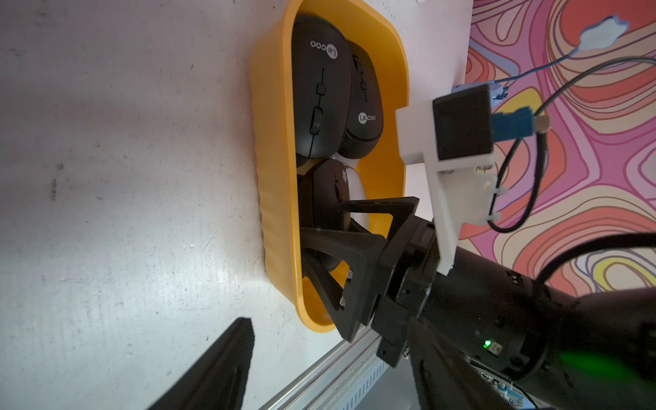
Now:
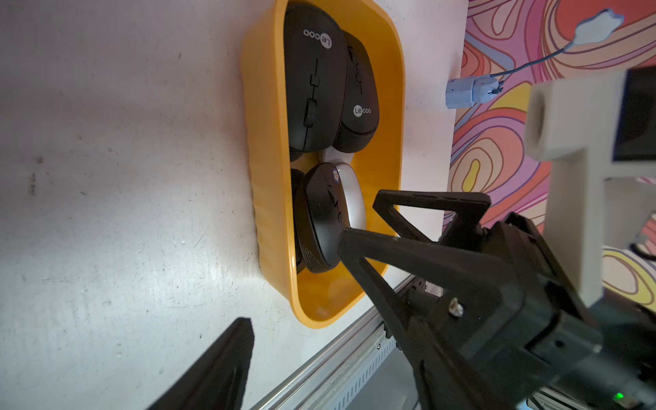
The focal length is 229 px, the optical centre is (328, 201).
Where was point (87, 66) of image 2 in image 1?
[106, 77]
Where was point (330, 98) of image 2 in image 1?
[335, 106]
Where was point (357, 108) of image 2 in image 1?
[361, 115]
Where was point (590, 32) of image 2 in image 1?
[596, 38]
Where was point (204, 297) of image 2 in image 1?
[211, 299]
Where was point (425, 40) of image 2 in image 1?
[429, 48]
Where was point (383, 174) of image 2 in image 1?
[387, 180]
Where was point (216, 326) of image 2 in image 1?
[223, 329]
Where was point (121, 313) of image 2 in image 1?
[132, 314]
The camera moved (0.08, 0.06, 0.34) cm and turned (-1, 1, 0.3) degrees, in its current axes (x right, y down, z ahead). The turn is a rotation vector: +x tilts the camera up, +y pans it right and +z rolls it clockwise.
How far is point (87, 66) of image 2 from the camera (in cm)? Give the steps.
In image 1: (106, 77)
Lens distortion: small, but non-square pixels can throw off triangulation
Depth by eye: about 11.7 cm
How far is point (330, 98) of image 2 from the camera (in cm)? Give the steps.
In image 1: (335, 106)
Lens distortion: small
Corrected for the turn = (335, 106) rotated by (1, -1, -0.3) degrees = (331, 101)
Disparity in y = 101 - 98 = 3 px, too small to triangulate
Depth by eye: about 16.2 cm
